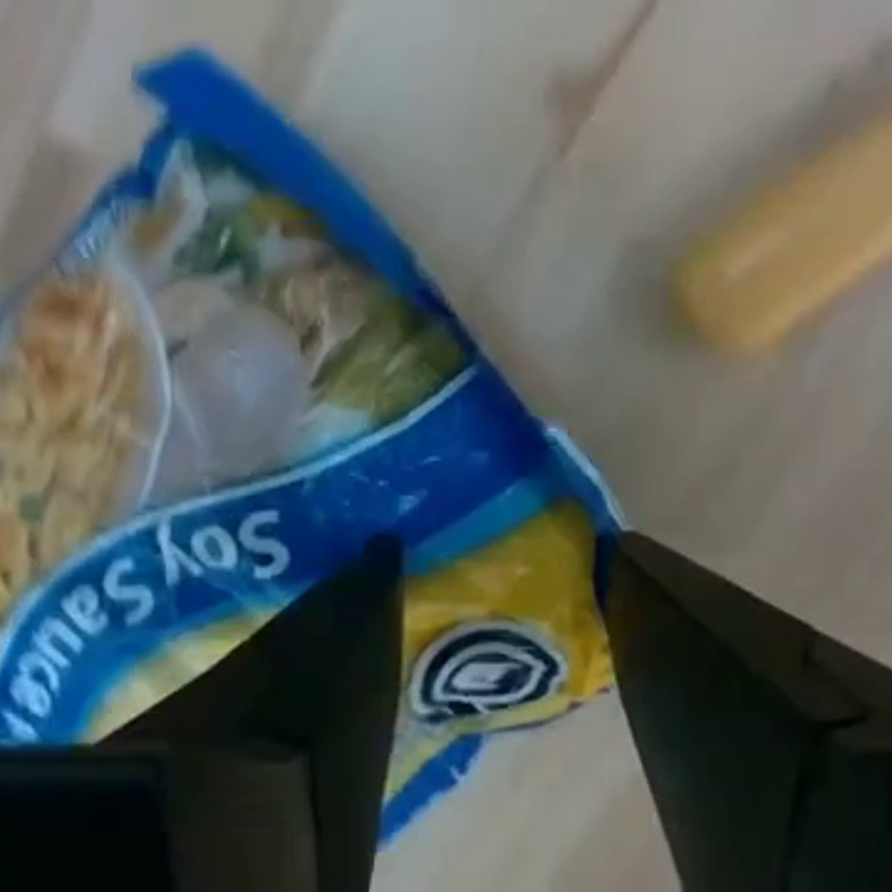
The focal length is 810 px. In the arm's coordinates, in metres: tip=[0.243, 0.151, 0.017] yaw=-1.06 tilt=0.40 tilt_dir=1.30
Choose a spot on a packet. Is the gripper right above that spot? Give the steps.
Packet: at (174, 496)
Where the gripper would land: (522, 578)
Offset right in the picture ≈ -0.047 m
Offset up in the picture ≈ 0.010 m
Picture right, in the arm's axes = (cos(yaw), sin(yaw)) = (cos(-1.06), sin(-1.06)) = (0.489, -0.872)
Picture up, in the arm's axes = (-sin(yaw), cos(yaw)) = (0.872, 0.489)
Move = offset right * picture right + offset up * picture up = -0.047 * (0.489, -0.872) + 0.010 * (0.872, 0.489) = (-0.014, 0.046) m
New position = tip + move = (0.243, 0.151) + (-0.014, 0.046) = (0.229, 0.197) m
Distance to move = sqrt((-0.014)^2 + 0.046^2) = 0.048 m
Lined up (within 0.02 m)? 0.048 >= 0.02, so no
